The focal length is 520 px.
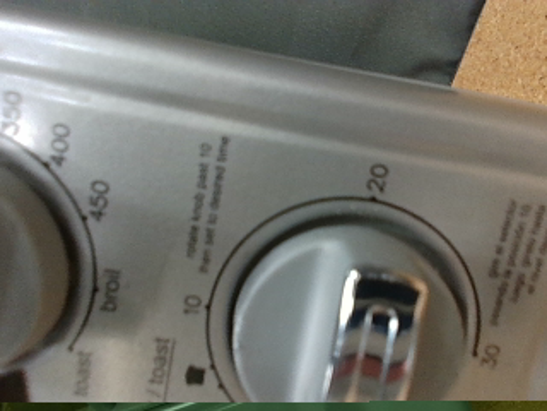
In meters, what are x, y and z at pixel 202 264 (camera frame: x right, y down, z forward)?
(-0.012, 0.009, 0.081)

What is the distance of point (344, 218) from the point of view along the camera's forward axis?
0.261ft

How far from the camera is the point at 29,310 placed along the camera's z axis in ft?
0.25

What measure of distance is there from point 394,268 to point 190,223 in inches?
1.25

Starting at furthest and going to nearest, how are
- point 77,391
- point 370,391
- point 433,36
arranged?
point 433,36
point 77,391
point 370,391

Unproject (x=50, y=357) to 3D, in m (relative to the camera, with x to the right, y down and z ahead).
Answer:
(-0.037, 0.025, 0.085)

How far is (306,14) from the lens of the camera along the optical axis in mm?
330

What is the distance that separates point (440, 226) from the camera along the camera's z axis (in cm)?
8.0

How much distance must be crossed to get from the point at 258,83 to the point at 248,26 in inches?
10.94

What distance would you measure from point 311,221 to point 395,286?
0.02 m

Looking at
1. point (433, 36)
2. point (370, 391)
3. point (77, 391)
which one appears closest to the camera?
point (370, 391)

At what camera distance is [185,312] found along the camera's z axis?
0.08m

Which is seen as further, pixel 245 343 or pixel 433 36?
pixel 433 36

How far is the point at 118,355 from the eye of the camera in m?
0.09

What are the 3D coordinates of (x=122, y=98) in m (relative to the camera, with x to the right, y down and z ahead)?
(-0.023, -0.015, 0.075)

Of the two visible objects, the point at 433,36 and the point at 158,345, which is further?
the point at 433,36

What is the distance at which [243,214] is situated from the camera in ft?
0.26

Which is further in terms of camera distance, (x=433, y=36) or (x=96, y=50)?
(x=433, y=36)

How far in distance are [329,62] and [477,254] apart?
0.28 meters

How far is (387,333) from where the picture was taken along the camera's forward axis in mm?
64

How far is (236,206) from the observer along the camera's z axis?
0.08 meters

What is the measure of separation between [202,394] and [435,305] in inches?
1.58
